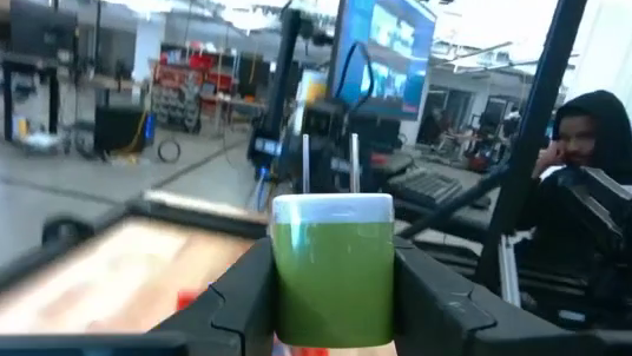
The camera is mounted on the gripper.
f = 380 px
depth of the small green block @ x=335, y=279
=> It's about 8.2 centimeters away.
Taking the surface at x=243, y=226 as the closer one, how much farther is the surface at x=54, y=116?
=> I'd say 313.8 centimeters.
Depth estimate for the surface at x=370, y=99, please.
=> Close to 123.3 centimeters.
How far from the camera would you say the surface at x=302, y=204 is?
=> Looks like 8.5 centimeters.
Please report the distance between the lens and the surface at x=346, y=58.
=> The depth is 106.7 centimeters.
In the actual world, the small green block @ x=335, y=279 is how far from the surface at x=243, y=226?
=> About 71.2 centimeters, straight-line.
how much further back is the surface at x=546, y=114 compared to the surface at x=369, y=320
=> by 59.5 centimeters
